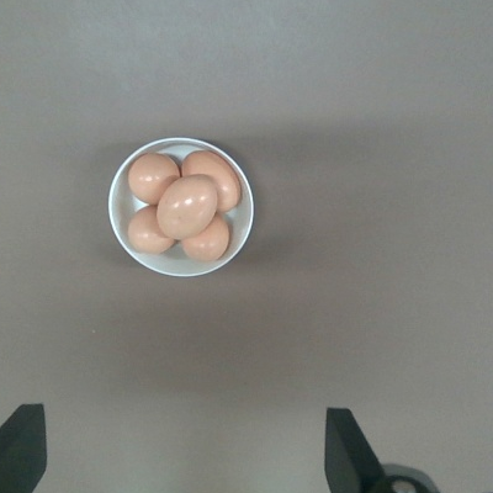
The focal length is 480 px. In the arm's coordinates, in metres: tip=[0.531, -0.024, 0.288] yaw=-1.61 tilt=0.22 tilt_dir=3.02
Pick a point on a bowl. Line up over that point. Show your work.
Bowl: pixel (173, 263)
Going straight down, the gripper lands at: (209, 225)
Error right in the picture ≈ -0.033 m
Error up in the picture ≈ -0.041 m
Picture right, in the arm's axes = (cos(yaw), sin(yaw)) = (cos(-1.61), sin(-1.61)) = (-0.039, -0.999)
Picture up, in the arm's axes = (-sin(yaw), cos(yaw)) = (0.999, -0.039)
Move = error right × picture right + error up × picture up = -0.033 × (-0.039, -0.999) + (-0.041) × (0.999, -0.039) = (-0.040, 0.035) m
Target = tip + move = (0.531, -0.024) + (-0.040, 0.035) = (0.491, 0.011) m
Length of the move = √((-0.040)² + 0.035²) = 0.053 m
Lined up before moving (within 0.02 m)? 0.053 ≥ 0.02, so no
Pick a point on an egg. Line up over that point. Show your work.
Egg: pixel (189, 201)
Going straight down, the gripper lands at: (209, 225)
Error right in the picture ≈ -0.015 m
Error up in the picture ≈ 0.022 m
Picture right, in the arm's axes = (cos(yaw), sin(yaw)) = (cos(-1.61), sin(-1.61)) = (-0.039, -0.999)
Picture up, in the arm's axes = (-sin(yaw), cos(yaw)) = (0.999, -0.039)
Move = error right × picture right + error up × picture up = -0.015 × (-0.039, -0.999) + 0.022 × (0.999, -0.039) = (0.023, 0.014) m
Target = tip + move = (0.531, -0.024) + (0.023, 0.014) = (0.554, -0.010) m
Length of the move = √(0.023² + 0.014²) = 0.027 m
Lined up before moving (within 0.02 m)? 0.027 ≥ 0.02, so no
